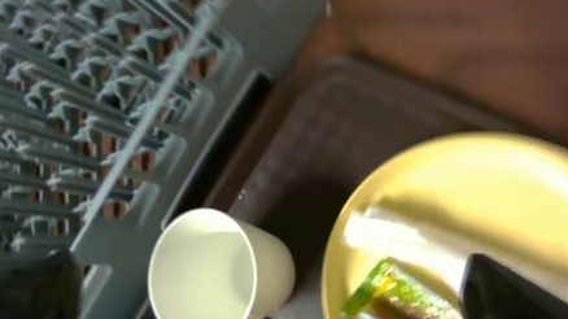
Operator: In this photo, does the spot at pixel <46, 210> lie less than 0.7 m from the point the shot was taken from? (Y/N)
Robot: Y.
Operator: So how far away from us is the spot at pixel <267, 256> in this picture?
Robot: I'd say 0.264 m.
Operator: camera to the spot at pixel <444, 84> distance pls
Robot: Around 0.296 m.
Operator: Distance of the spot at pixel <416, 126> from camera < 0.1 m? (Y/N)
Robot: N.
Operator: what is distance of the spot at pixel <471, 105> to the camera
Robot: That's 0.286 m.
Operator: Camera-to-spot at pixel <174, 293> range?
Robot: 0.266 m or so.
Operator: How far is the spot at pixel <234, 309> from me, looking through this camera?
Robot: 0.291 m or so.
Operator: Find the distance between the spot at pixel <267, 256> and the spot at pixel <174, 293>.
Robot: roughly 0.064 m
